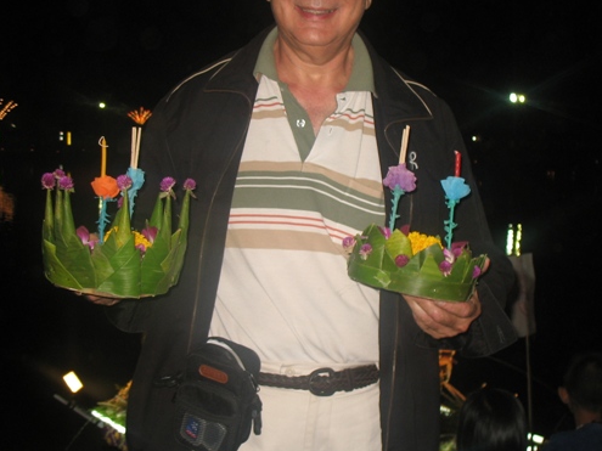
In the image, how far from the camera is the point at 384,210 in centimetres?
197

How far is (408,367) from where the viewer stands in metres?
1.96

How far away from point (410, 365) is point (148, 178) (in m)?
0.83

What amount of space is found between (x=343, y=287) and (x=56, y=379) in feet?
23.9

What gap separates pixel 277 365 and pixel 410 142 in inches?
26.9

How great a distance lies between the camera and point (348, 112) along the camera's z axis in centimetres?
201

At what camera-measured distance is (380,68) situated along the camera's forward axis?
2.12 meters

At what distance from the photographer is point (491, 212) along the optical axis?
28096 mm

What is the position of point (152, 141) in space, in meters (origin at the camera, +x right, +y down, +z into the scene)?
(-0.38, -0.22, 1.97)

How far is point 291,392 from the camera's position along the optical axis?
6.09 ft

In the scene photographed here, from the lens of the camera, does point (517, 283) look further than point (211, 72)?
Yes

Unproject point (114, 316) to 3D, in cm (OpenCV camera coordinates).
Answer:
(-47, 23, 195)

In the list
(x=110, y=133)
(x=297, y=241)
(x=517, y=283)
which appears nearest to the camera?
(x=297, y=241)

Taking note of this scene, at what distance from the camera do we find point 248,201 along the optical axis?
1902 millimetres

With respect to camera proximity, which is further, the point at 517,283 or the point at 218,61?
the point at 517,283

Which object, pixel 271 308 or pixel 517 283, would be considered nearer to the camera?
pixel 271 308

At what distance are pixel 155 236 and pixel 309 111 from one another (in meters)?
0.57

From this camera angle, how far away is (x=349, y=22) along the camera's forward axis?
2005mm

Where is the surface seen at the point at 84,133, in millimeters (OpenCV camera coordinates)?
(-20637, -8871, 73618)

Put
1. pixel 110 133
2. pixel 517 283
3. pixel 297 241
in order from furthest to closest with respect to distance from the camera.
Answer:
pixel 110 133 → pixel 517 283 → pixel 297 241

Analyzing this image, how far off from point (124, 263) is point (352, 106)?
2.40ft

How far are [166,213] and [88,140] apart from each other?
253 feet

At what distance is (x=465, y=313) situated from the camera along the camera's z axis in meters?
1.80
